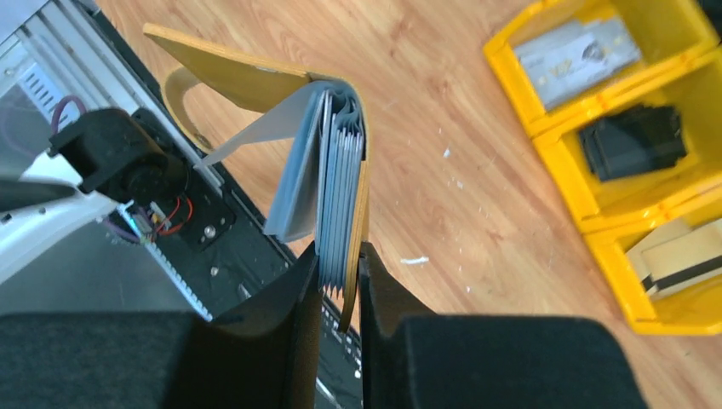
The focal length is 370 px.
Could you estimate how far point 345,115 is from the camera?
118 millimetres

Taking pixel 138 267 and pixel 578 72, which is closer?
pixel 578 72

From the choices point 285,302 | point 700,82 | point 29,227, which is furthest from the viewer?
point 700,82

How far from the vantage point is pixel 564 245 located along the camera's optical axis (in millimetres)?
429

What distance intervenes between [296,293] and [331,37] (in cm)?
44.3

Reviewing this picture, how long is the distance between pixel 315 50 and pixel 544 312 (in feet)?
1.398

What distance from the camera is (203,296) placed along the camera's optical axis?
462 millimetres

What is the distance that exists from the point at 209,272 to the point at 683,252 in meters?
0.559

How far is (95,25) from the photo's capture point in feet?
1.664

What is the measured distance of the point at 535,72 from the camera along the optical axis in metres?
0.426

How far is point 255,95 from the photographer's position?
0.150 m

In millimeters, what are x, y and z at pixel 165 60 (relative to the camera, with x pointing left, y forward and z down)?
(258, 488, -190)

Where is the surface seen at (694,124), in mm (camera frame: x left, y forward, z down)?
(-371, 400, -86)

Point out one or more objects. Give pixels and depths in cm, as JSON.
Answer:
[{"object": "open card holder", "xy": [243, 77], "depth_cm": 13.7}]

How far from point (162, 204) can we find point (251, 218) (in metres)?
0.116

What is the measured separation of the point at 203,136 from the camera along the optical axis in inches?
18.76

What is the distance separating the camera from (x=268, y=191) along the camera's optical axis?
1.525 feet

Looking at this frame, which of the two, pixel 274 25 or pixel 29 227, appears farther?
pixel 274 25
